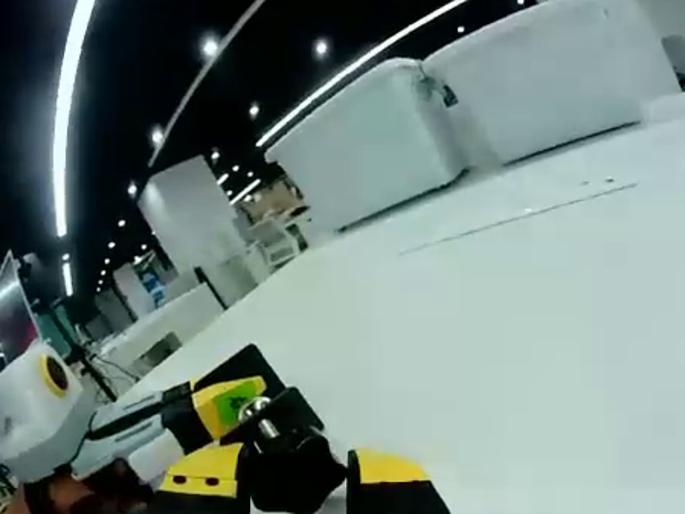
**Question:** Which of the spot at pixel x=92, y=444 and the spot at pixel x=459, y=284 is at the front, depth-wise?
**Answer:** the spot at pixel x=92, y=444

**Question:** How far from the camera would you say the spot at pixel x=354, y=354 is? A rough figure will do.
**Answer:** around 9 inches

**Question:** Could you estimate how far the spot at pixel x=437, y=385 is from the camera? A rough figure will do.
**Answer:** around 6 inches

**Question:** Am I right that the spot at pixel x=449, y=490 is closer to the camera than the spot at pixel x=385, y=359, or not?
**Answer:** yes

